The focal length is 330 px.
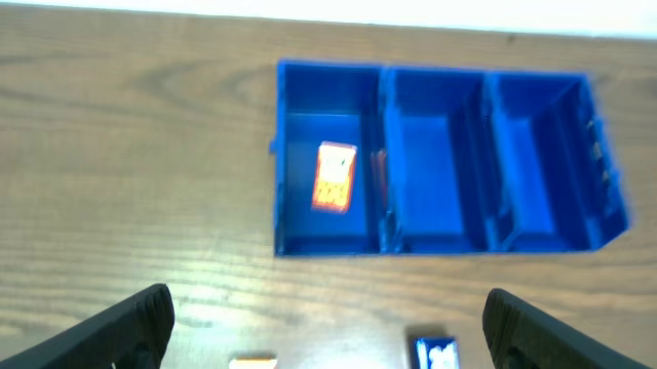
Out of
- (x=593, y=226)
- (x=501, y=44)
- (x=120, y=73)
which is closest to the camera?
(x=593, y=226)

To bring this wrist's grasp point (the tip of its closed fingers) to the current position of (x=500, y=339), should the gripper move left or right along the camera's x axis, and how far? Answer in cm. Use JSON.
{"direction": "right", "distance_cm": 4.5}

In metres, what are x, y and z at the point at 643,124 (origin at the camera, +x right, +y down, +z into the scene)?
(0.403, -0.076, 0.414)

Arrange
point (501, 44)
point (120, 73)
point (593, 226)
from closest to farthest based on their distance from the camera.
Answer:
point (593, 226)
point (120, 73)
point (501, 44)

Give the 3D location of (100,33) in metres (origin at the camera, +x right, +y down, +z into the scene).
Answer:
(-0.255, -0.176, 0.380)

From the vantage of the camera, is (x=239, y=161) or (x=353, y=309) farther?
(x=239, y=161)

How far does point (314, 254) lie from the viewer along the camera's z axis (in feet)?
0.989

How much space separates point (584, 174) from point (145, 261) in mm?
423

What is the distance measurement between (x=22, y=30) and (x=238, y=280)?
37.5 cm

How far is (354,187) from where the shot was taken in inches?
13.86

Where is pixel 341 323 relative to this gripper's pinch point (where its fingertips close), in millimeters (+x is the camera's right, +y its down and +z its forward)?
(18, 93, 213)

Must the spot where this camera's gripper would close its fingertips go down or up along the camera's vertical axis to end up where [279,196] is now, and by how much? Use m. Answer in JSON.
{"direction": "up", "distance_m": 0.027}

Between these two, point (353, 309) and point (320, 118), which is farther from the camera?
point (320, 118)

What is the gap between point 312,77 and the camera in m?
0.314

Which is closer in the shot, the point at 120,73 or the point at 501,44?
the point at 120,73

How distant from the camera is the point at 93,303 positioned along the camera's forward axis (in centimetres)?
29.5

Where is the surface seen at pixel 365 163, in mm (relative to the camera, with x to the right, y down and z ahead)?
(48, -24, 359)

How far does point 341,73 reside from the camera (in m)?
0.309

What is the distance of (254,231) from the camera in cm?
32.8

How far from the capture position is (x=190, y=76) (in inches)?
14.76

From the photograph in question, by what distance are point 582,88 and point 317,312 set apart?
34.0 cm

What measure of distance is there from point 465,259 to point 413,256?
0.055 metres

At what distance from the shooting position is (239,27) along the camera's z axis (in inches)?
15.82

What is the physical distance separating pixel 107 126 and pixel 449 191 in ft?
1.214

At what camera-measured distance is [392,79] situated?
30.3 centimetres

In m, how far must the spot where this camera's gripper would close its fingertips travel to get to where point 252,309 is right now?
0.233

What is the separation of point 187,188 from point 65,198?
4.55 inches
